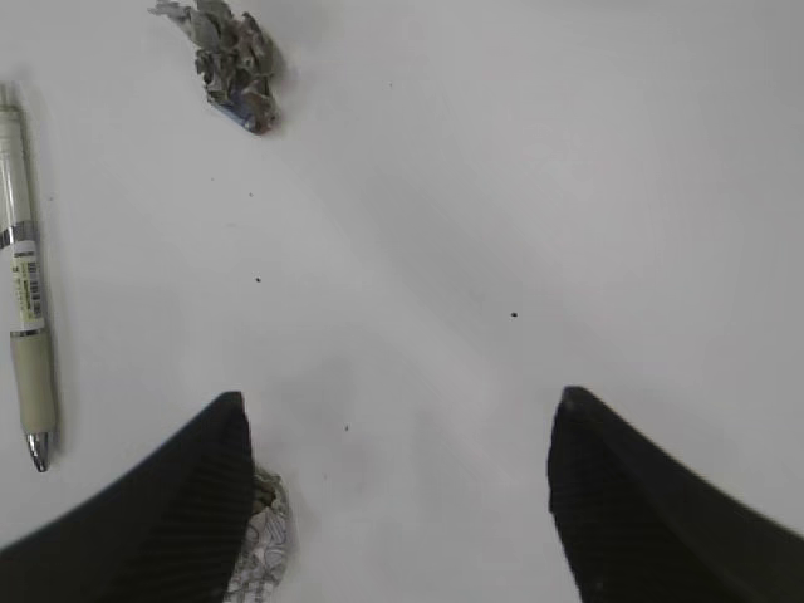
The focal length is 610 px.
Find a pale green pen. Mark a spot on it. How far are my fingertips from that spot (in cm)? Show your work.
Where the fingertips would meet: at (399, 407), depth ~ 12.1 cm
Pale green pen: at (24, 282), depth ~ 23.1 cm
Ahead = object depth - fingertip depth = 23.1 - 12.1 = 11.0 cm
Right of the fingertips ~ -14.0 cm
Down from the fingertips ~ -2.4 cm
Total distance = sqrt(ahead**2 + right**2 + down**2) = sqrt(11.0**2 + (-14.0)**2 + (-2.4)**2) = 18.0 cm
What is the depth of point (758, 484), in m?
0.25
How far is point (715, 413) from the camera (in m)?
0.25
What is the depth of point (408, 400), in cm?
24.7
